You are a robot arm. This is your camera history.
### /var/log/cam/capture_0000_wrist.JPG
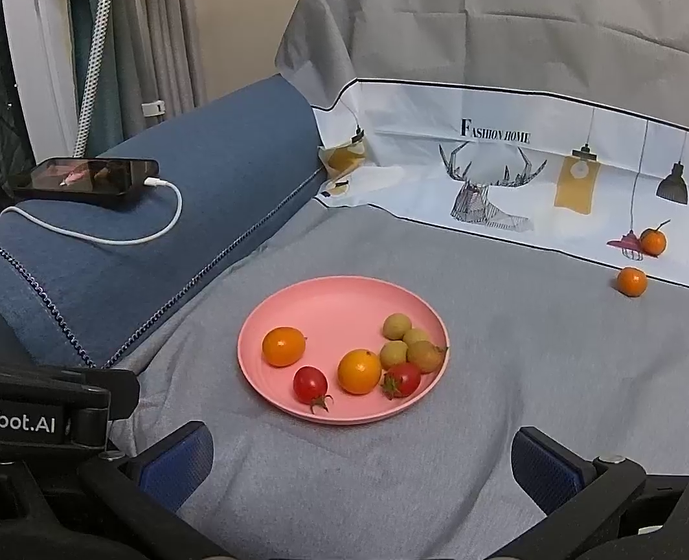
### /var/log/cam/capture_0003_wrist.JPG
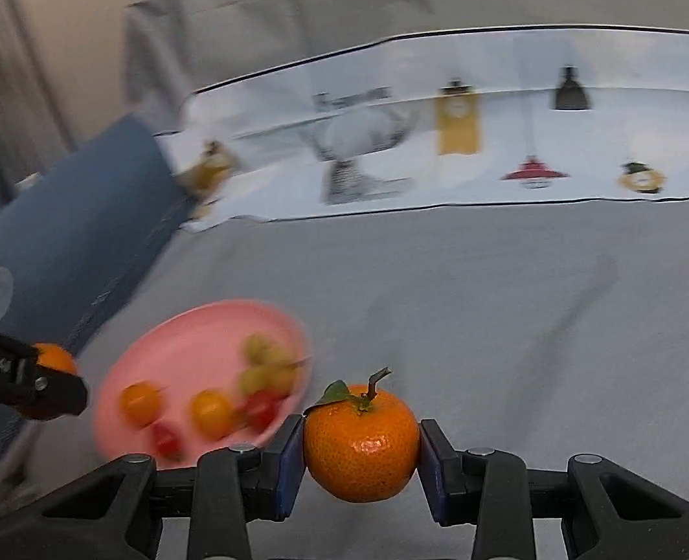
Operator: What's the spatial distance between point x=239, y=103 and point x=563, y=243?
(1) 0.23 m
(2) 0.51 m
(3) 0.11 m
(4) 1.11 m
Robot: (2) 0.51 m
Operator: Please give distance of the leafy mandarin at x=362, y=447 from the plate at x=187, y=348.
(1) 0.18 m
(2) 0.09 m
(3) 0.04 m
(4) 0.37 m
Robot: (4) 0.37 m
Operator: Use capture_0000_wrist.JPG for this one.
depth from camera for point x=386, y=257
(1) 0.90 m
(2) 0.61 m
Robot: (2) 0.61 m
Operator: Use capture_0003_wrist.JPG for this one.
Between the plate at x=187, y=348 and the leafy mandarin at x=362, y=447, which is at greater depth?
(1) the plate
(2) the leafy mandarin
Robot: (1) the plate
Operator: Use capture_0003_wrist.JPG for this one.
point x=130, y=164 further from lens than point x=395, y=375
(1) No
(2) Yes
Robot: (2) Yes
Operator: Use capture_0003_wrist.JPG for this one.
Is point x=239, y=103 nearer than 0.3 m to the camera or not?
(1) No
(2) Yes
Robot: (1) No
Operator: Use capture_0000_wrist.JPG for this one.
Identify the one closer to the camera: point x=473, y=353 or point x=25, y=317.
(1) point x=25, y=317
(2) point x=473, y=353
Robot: (1) point x=25, y=317
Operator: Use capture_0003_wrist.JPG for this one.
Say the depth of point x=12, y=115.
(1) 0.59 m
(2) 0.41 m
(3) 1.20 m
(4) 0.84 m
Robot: (4) 0.84 m
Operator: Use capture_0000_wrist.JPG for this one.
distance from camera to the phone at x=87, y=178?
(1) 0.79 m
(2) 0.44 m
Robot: (2) 0.44 m
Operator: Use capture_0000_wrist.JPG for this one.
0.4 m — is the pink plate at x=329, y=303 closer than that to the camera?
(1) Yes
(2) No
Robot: (2) No
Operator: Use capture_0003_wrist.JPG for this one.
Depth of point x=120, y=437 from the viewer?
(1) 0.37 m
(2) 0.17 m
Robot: (1) 0.37 m
